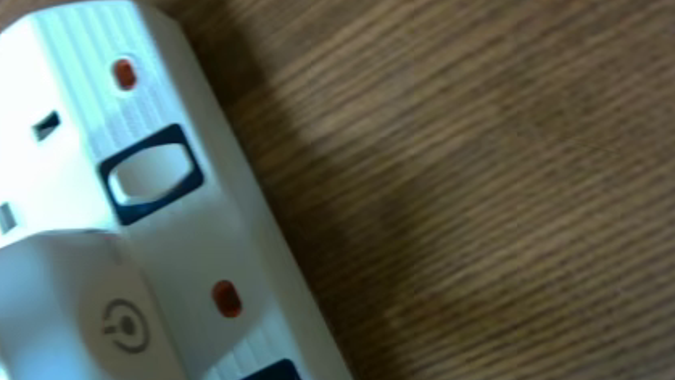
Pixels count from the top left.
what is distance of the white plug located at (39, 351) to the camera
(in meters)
Along the camera's viewing axis, the white plug located at (39, 351) is 0.073 meters out.
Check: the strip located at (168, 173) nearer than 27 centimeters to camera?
yes
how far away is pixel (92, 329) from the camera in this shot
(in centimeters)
In camera coordinates, pixel (92, 329) has a depth of 7.6 centimeters.
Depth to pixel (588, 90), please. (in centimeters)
The depth of pixel (588, 90) is 10.2 centimeters.
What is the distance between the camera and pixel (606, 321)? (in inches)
Pixel (606, 321) has a depth from the camera of 3.9 inches.
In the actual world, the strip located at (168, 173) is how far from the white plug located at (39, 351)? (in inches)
The direct distance between the strip located at (168, 173) and the white plug located at (39, 351) works out to 1.8 inches.
